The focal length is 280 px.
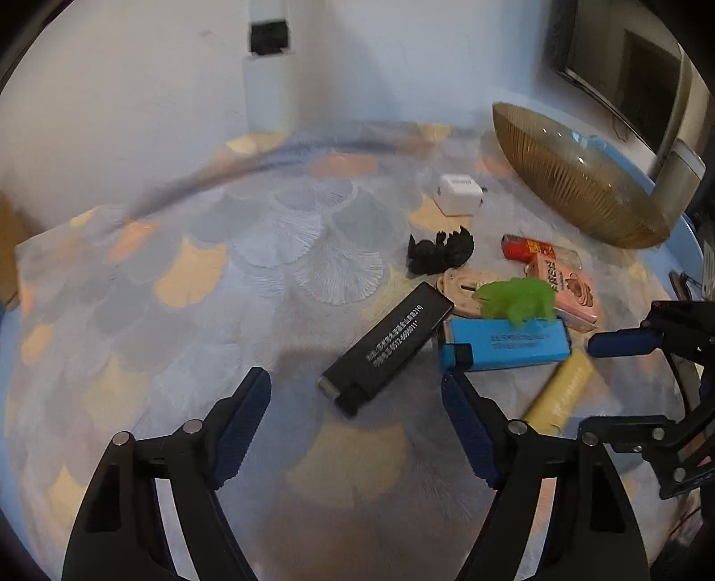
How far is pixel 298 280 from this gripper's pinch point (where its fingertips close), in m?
0.058

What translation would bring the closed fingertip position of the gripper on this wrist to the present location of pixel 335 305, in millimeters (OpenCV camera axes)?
(-10, -31, 18)

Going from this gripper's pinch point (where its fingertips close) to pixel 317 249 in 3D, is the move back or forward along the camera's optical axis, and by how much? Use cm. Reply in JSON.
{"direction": "forward", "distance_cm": 2.9}

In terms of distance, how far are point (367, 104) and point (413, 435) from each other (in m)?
0.333

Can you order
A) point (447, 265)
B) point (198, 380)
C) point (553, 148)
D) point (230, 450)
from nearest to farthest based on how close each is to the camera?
point (230, 450) < point (198, 380) < point (447, 265) < point (553, 148)

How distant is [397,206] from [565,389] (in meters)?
0.167

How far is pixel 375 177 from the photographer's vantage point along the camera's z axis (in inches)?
7.82

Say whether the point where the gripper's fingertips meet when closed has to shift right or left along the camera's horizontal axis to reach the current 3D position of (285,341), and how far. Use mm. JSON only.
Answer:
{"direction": "left", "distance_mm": 35}

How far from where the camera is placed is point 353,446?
0.357 ft

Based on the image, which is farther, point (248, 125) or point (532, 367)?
point (248, 125)

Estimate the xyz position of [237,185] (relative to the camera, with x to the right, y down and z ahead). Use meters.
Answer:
(-0.089, -0.086, 0.183)

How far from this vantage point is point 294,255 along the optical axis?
0.156 m

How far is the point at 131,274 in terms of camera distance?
0.151 metres

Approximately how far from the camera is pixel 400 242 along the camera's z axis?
0.587 feet

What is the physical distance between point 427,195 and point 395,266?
88 mm

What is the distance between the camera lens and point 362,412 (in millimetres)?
118

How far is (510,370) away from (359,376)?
0.085 metres

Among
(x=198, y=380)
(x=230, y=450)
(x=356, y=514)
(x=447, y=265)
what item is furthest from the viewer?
(x=447, y=265)

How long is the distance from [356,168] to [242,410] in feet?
0.619

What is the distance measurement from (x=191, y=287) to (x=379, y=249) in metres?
0.120

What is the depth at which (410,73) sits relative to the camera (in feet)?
0.810

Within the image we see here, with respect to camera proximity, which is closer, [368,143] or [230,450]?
[230,450]

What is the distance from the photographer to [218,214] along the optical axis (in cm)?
16.8

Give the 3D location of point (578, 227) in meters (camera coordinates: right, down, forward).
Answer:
(0.221, -0.070, 0.196)

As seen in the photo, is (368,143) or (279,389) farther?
(368,143)

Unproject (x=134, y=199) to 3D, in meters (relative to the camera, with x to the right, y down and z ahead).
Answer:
(-0.183, -0.083, 0.162)

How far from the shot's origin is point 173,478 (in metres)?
0.047
